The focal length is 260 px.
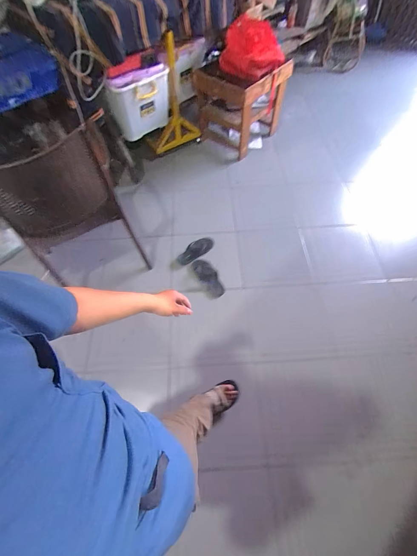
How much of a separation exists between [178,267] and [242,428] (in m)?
0.872

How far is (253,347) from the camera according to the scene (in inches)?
50.85

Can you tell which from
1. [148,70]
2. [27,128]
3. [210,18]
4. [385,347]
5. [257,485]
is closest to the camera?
[257,485]

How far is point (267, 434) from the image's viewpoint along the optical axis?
111.9 cm

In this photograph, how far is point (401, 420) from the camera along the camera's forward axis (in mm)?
1123

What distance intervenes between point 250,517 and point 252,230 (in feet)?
4.688

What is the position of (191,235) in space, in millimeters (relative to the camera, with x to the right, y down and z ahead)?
(-106, -261, 1605)

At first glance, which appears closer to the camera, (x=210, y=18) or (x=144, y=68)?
(x=144, y=68)

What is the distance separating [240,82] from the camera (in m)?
1.623

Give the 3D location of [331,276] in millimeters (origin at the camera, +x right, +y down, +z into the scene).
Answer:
(699, -8, 1485)

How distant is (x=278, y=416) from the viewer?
1154 millimetres

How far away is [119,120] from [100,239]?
0.693 m

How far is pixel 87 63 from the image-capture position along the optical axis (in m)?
1.169

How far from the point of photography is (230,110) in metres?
1.820

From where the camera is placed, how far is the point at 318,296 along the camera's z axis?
4.567 ft

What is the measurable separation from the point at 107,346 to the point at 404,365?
4.566ft

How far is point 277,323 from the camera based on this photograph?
1338 millimetres

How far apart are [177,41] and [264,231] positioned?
1200 millimetres

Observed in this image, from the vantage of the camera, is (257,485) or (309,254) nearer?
(257,485)

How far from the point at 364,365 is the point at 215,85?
1830 mm

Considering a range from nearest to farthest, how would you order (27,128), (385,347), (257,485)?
1. (257,485)
2. (385,347)
3. (27,128)

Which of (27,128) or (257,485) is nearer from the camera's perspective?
(257,485)

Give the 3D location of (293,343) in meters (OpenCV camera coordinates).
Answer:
(0.418, 0.324, 1.284)
